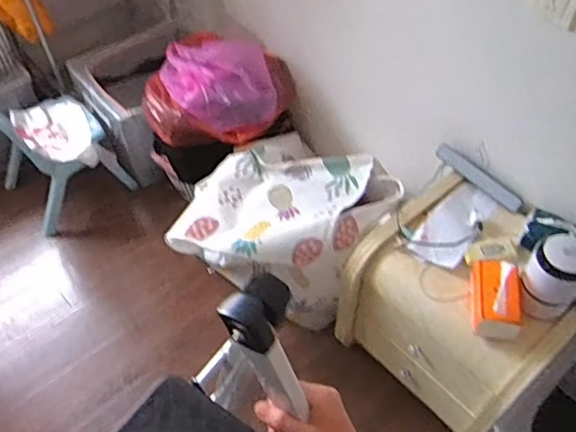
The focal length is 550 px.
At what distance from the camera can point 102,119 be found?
2081 mm

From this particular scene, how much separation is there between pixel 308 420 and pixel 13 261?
178.6 centimetres

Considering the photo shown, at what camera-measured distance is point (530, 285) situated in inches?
45.63

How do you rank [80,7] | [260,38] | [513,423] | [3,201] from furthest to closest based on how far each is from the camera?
[80,7]
[3,201]
[260,38]
[513,423]

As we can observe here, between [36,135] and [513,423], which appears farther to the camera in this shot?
[36,135]

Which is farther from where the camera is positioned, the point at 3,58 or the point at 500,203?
the point at 3,58

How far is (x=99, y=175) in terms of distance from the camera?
7.404ft

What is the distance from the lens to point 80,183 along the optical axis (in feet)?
7.346

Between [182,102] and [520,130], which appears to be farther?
[182,102]

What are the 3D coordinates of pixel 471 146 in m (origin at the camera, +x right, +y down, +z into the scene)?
(0.494, -0.185, 1.483)

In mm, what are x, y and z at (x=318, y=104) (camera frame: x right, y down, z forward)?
(108, -385, 1927)

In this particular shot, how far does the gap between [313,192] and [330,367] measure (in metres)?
0.585

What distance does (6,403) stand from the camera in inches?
63.80

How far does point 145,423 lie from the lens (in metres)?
0.536

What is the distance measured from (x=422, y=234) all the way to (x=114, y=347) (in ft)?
3.482

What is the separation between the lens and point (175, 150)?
1.868 meters

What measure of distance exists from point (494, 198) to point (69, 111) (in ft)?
4.883

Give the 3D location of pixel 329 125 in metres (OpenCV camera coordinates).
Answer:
(0.145, -0.313, 1.933)

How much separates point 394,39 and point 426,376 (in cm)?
90.9

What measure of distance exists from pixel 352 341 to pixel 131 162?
1.074 m

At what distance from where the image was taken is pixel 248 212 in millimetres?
1512

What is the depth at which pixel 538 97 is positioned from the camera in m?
1.278

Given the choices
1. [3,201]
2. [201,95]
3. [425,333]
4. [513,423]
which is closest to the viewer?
[513,423]
